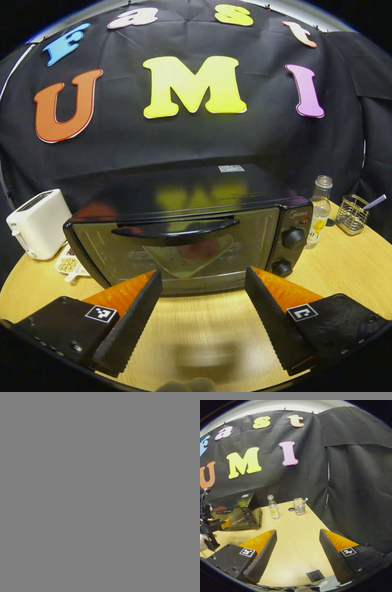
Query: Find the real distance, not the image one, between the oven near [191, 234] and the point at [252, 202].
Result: Approximately 7.8 cm.
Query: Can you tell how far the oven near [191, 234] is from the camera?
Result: That's 15.7 cm.
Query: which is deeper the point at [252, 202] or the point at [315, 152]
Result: It's the point at [315, 152].
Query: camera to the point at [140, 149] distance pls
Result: 47.6 cm, roughly.
